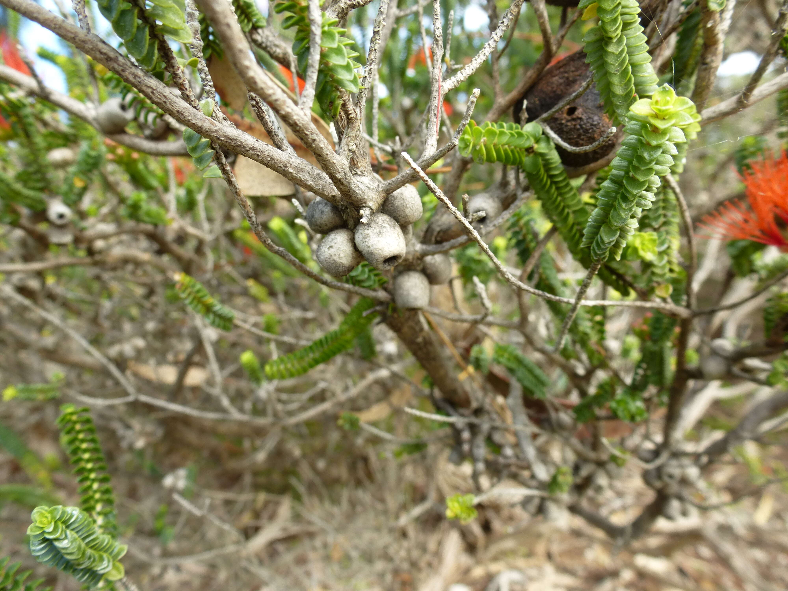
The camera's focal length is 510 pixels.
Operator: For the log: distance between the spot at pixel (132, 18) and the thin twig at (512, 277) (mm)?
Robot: 82 mm
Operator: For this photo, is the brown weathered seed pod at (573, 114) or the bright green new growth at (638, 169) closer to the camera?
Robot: the bright green new growth
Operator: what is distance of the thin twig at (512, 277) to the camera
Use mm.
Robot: 110 mm
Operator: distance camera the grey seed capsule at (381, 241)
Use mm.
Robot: 95 mm
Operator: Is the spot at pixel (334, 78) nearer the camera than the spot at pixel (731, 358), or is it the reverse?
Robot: the spot at pixel (334, 78)
